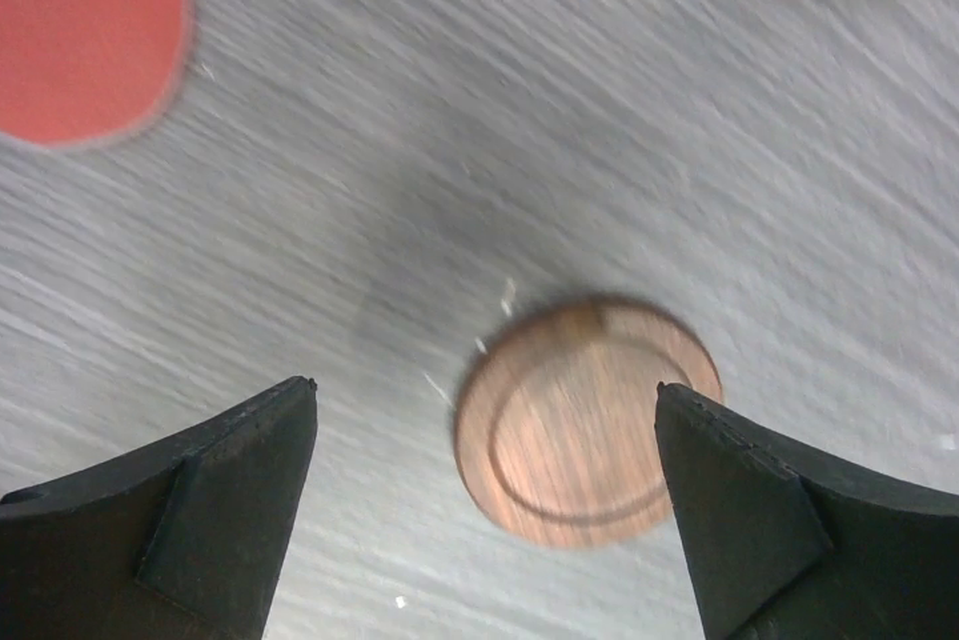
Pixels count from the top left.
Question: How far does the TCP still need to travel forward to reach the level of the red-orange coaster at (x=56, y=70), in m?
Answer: 0.057 metres

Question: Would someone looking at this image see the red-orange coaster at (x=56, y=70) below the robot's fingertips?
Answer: no

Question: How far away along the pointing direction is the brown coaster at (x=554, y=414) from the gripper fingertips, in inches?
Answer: 0.7 inches

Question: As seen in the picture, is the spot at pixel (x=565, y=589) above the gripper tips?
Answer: no

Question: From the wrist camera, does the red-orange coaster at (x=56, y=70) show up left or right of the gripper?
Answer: left

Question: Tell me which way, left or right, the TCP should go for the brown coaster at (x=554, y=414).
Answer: right

